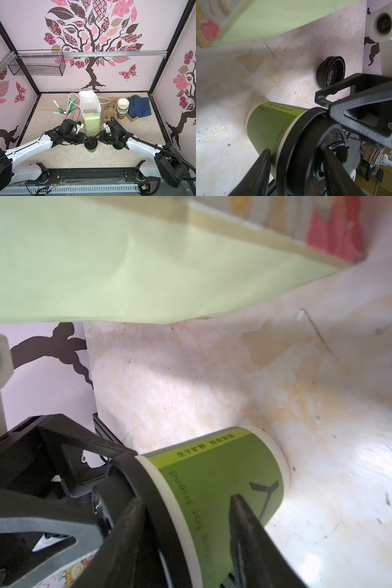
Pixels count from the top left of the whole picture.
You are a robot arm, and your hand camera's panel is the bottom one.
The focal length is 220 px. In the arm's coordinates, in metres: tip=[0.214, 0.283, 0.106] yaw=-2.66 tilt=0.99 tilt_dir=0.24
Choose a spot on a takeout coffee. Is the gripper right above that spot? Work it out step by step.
Takeout coffee: pixel (221, 478)
Where the gripper would land: (302, 439)
Offset right in the image ≈ -0.010 m
Offset up in the image ≈ -0.007 m
Image right, in the arm's axes = (cos(yaw), sin(yaw)) = (cos(-2.66), sin(-2.66)) = (-0.886, -0.463)
Image up, in the arm's axes = (-sin(yaw), cos(yaw)) = (0.463, -0.886)
Move = offset right × image right + offset up × image up = -0.010 × (-0.886, -0.463) + (-0.007) × (0.463, -0.886) = (0.006, 0.011) m
New position = tip + move = (0.214, 0.283) + (0.006, 0.011) = (0.220, 0.294) m
Length of the move = √(0.006² + 0.011²) = 0.013 m
Lined up (within 0.02 m)? 0.013 < 0.02, so yes
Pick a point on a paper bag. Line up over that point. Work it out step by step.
Paper bag: pixel (52, 263)
Where the gripper would land: (302, 439)
Offset right in the image ≈ 0.001 m
Offset up in the image ≈ 0.084 m
Image right, in the arm's axes = (cos(yaw), sin(yaw)) = (cos(-2.66), sin(-2.66)) = (-0.886, -0.463)
Image up, in the arm's axes = (-sin(yaw), cos(yaw)) = (0.463, -0.886)
Move = offset right × image right + offset up × image up = 0.001 × (-0.886, -0.463) + 0.084 × (0.463, -0.886) = (0.038, -0.075) m
New position = tip + move = (0.214, 0.283) + (0.038, -0.075) = (0.252, 0.208) m
Length of the move = √(0.038² + (-0.075)²) = 0.084 m
Lined up to begin with (within 0.02 m)? 0.084 ≥ 0.02, so no
